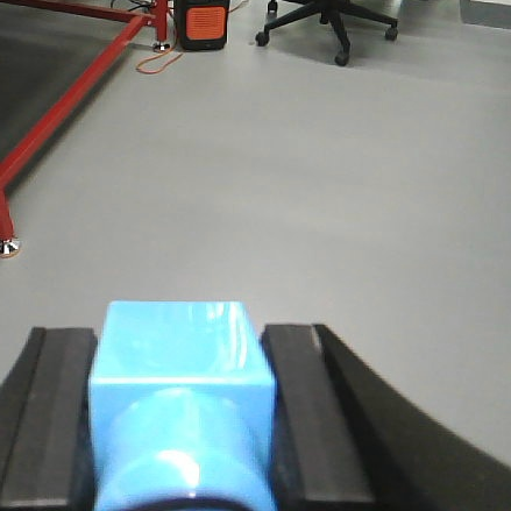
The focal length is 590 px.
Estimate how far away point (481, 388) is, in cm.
140.5
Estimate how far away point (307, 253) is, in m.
1.705
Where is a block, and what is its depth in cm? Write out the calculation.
Position in the image: (179, 395)
Edge pixels: (89, 406), (275, 406)
Size in pixels = 275 - 89 = 186 px
Actual size ≈ 3.1 cm
Distance = focal length × actual size / size in pixels = 590 × 3.1 / 186 = 9.8 cm
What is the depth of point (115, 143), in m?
2.078
